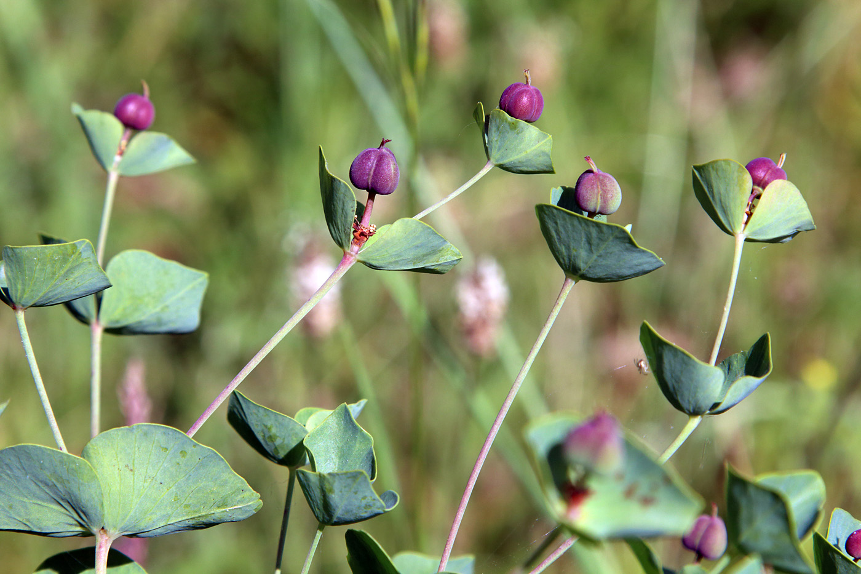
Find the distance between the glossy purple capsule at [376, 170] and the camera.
12.2 cm.
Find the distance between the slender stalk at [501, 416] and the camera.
11.3 cm.
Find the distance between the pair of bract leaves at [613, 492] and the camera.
9.4 cm.
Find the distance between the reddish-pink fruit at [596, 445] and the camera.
8.6 cm.
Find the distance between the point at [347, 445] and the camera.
11.9 cm.
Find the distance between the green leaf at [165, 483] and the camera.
11.5 cm.
